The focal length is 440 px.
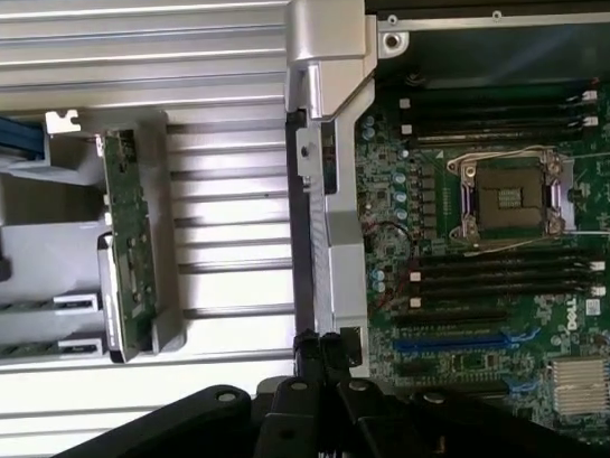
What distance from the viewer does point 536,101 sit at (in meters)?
0.361

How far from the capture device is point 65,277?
1.177 ft

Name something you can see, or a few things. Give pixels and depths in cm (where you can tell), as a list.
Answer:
- green card (130, 232): 31.1 cm
- ram (12, 310): 34.9 cm
- tray (74, 176)

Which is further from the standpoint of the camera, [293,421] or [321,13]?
[321,13]

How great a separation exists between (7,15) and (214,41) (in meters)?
0.179

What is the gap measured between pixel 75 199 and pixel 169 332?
5.00 inches

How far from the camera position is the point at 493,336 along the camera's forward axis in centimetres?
36.7

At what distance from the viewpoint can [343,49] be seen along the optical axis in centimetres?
20.7

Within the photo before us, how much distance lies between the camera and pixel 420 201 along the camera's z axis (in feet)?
1.187

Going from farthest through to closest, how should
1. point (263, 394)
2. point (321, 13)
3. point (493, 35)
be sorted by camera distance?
point (493, 35)
point (321, 13)
point (263, 394)

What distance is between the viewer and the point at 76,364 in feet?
1.224

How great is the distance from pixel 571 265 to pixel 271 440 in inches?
14.23

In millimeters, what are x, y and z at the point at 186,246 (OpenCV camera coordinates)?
(-102, 15, 373)

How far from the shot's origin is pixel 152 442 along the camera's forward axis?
0.271 ft

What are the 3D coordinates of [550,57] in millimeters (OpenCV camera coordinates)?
(162, -113, 295)

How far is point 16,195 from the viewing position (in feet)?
0.780

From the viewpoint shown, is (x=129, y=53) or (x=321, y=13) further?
(x=129, y=53)

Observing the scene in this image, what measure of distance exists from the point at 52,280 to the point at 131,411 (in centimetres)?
13.2
